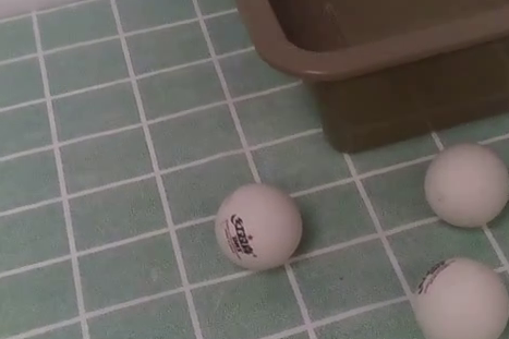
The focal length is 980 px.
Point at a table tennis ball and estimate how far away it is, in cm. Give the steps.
Location: (462, 294)
Edge pixels: (423, 331), (500, 280)
Span in pixels = √((500 - 423)² + (331 - 280)²) = 92 px
Real span ≈ 3.8 cm
Distance from the camera = focal length × real span / span in pixels = 980 × 3.8 / 92 = 40.5 cm
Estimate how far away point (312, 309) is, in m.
0.444
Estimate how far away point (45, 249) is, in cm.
47.8
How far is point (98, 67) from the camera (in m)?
0.569
